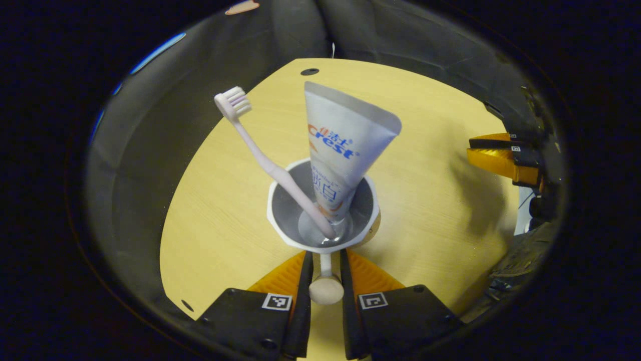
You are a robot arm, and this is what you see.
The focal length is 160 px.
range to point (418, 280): 153 millimeters
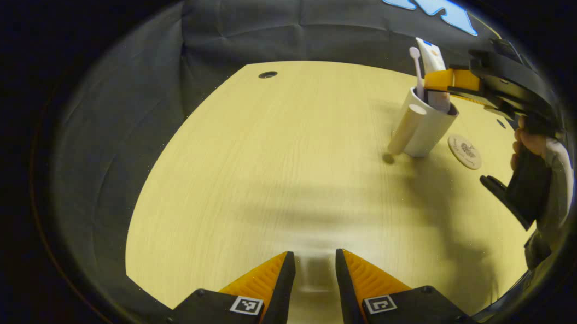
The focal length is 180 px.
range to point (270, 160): 249 millimeters
